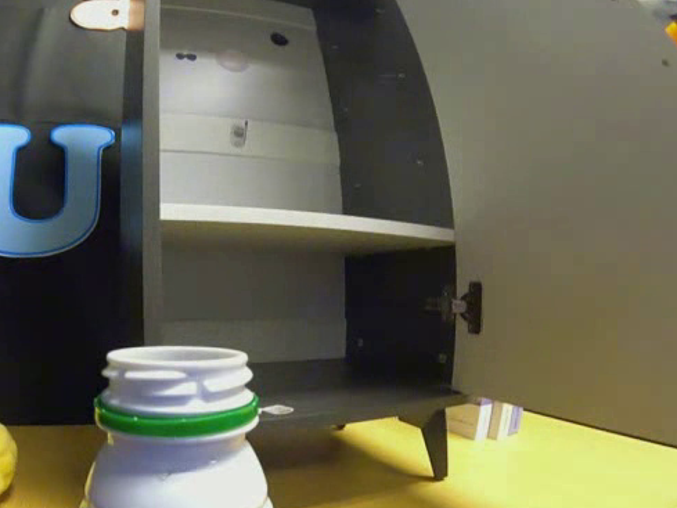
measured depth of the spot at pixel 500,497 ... 0.447m.
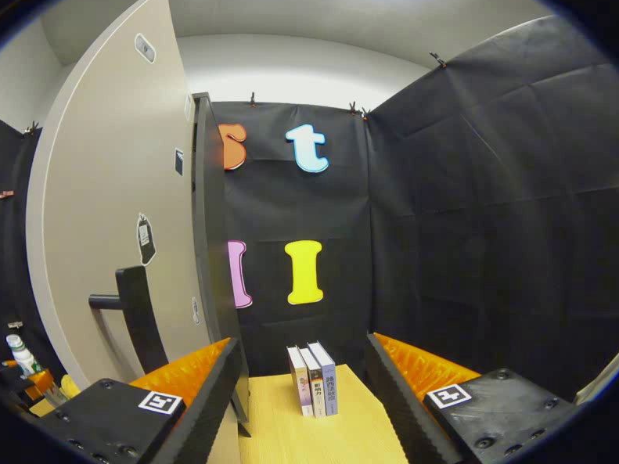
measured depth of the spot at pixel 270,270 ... 0.948m.
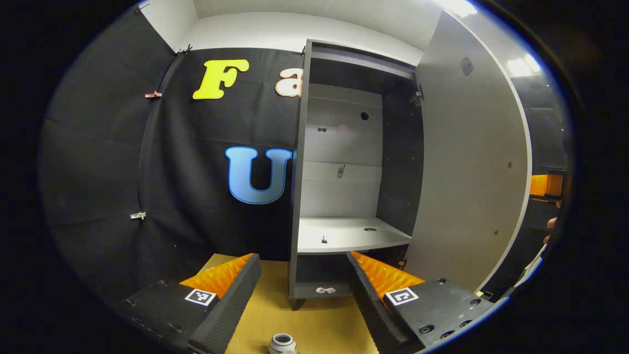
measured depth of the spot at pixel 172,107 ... 0.666m.
